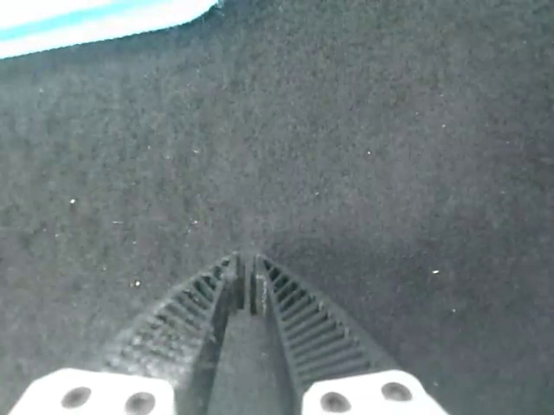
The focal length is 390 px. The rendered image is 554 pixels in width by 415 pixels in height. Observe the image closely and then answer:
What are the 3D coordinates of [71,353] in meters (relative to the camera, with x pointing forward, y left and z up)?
(0.137, 0.074, -0.051)

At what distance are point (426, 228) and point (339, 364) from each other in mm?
69

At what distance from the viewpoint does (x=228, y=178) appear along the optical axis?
0.144 meters

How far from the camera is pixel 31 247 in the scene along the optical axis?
0.148 metres

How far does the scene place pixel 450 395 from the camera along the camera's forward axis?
0.434ft

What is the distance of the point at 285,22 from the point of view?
0.482 feet

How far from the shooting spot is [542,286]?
0.133 m

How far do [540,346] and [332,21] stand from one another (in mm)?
136

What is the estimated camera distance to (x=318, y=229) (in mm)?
140

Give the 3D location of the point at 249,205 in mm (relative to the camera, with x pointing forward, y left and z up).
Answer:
(143, 12, 1)

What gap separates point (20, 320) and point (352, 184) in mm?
133

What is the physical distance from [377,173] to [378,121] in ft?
0.062

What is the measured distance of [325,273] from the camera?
0.455ft

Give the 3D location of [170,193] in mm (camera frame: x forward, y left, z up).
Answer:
(145, 42, 5)

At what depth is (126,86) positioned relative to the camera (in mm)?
150

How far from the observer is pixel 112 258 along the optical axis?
143 mm

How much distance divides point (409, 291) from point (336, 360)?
0.190ft

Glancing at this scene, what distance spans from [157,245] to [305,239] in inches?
2.13
